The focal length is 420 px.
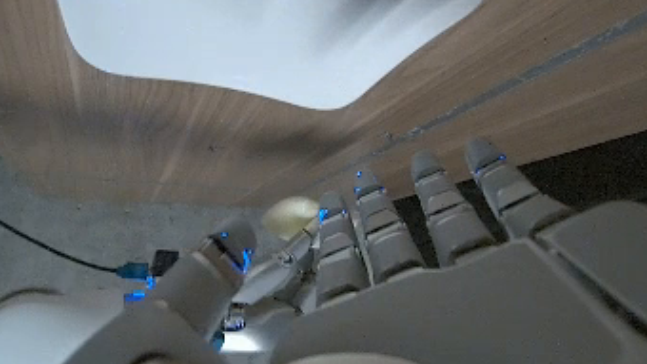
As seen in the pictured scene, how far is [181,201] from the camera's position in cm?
86.0

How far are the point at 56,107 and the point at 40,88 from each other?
43 mm

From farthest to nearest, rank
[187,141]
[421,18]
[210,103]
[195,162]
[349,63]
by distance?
[195,162], [187,141], [210,103], [349,63], [421,18]

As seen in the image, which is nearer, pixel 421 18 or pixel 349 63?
pixel 421 18

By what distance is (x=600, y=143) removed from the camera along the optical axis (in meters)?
0.561

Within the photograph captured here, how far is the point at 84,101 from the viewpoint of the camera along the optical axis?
41.2 cm

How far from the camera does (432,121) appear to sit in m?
0.474

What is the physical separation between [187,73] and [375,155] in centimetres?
31.7

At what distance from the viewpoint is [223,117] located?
45.5 cm

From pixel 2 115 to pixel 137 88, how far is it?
16.6cm

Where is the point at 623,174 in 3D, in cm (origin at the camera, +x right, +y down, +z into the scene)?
(39.2, -0.9, 53.3)

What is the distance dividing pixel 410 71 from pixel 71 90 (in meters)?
0.300

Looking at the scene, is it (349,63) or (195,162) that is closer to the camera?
(349,63)

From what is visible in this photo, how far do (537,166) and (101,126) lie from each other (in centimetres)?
61.1

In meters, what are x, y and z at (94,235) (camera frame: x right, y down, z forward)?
(-0.567, 0.121, 1.086)

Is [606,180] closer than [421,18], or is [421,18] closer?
[421,18]

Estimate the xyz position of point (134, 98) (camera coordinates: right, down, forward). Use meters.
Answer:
(-0.176, -0.072, 0.405)

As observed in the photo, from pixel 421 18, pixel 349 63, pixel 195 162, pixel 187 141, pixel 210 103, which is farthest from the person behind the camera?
pixel 195 162

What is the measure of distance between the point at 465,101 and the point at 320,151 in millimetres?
213

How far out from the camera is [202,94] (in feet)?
1.307

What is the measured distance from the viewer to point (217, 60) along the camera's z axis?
0.318 meters

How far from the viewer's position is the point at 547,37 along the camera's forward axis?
31.0 centimetres

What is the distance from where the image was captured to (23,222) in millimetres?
1138
